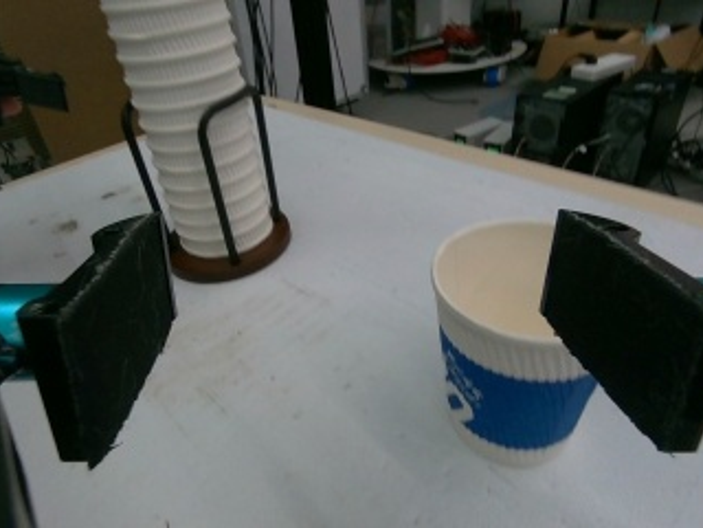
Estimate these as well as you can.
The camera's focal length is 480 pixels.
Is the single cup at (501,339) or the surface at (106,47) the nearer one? The single cup at (501,339), by the look of it.
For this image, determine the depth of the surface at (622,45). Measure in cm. The camera is 217.7 centimetres from the surface at (622,45).
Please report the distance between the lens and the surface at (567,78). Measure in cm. Maybe 164.8 centimetres.
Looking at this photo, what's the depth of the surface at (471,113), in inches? Looks like 98.8 inches.
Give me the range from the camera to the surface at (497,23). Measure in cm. Roughly 306.8 centimetres.
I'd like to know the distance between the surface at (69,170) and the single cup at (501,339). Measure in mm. Roughly 595 millimetres.
